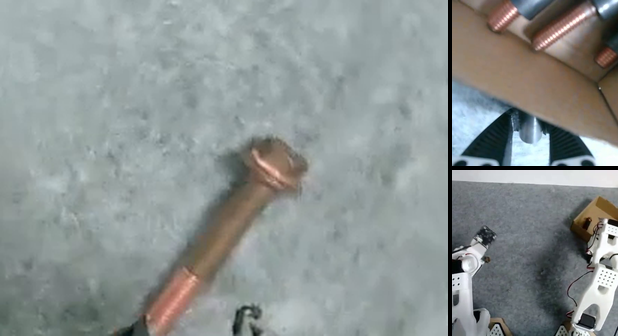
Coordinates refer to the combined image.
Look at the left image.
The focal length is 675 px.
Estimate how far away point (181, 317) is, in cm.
21.2
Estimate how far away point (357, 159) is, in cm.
19.0
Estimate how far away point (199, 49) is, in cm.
20.5
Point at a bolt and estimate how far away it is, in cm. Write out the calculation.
Pixel: (225, 231)
Opposite edges: (142, 309), (291, 146)
Span in pixels = √((291 − 142)² + (309 − 146)²) = 221 px
Actual span ≈ 7.0 cm
Distance = focal length × actual span / span in pixels = 675 × 7.0 / 221 = 21.4 cm
